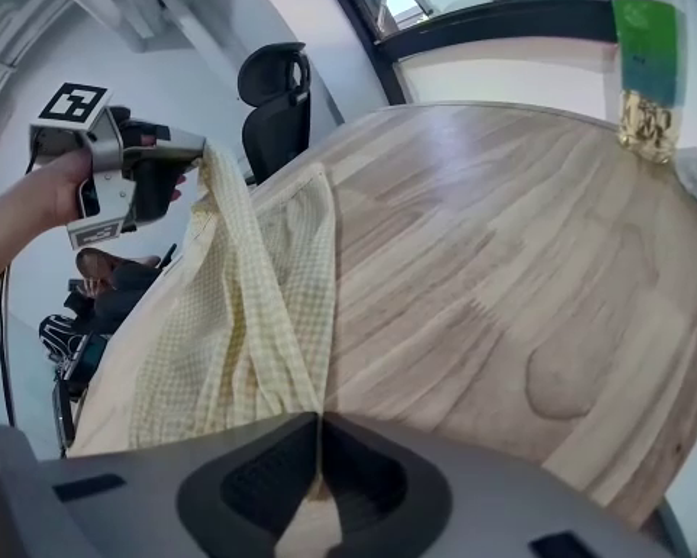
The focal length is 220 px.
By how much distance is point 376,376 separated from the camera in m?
0.107

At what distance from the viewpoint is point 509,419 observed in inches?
2.82

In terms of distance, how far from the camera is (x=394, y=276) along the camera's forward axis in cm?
14.6

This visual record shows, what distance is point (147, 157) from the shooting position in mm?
154

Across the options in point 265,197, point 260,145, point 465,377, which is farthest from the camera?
point 260,145

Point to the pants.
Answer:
(239, 316)

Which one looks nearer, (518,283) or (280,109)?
(518,283)

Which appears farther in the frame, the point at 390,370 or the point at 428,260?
the point at 428,260

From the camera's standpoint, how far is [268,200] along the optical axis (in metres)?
0.357

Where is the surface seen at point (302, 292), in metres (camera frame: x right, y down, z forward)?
(-0.033, 0.009, 0.155)

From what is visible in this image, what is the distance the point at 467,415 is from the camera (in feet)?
0.262

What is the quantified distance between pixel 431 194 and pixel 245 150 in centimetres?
52.5

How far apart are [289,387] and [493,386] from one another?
108 mm

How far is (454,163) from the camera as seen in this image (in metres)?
0.208

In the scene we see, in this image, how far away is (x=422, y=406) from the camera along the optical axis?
0.089 meters

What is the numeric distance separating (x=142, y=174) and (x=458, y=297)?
306 mm

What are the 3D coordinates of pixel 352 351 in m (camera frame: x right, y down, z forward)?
(0.003, 0.042, 0.122)

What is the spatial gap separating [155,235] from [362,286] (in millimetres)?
2052
